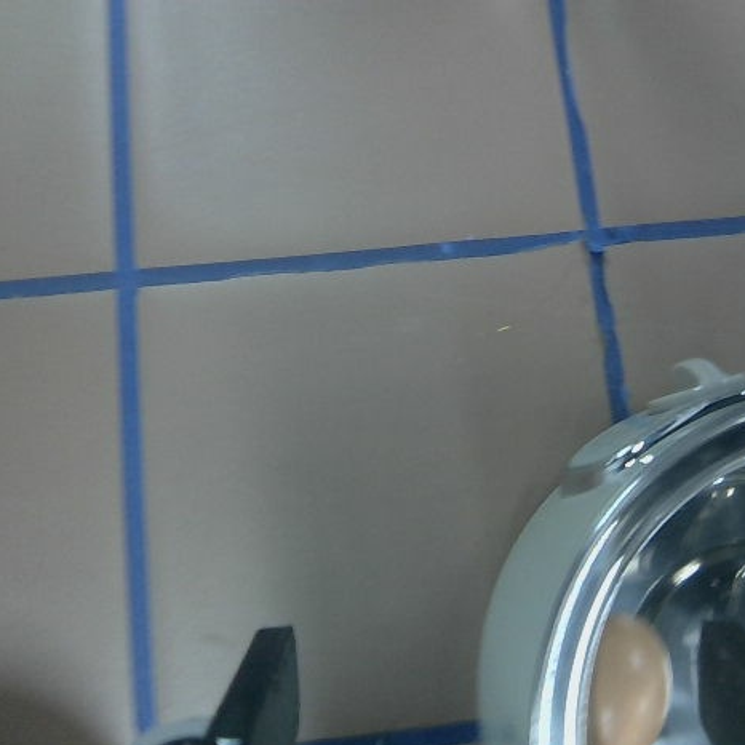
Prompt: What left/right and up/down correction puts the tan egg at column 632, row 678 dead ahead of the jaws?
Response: Right by 6.6 centimetres, down by 7.3 centimetres.

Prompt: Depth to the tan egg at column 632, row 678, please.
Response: Roughly 29.5 centimetres.

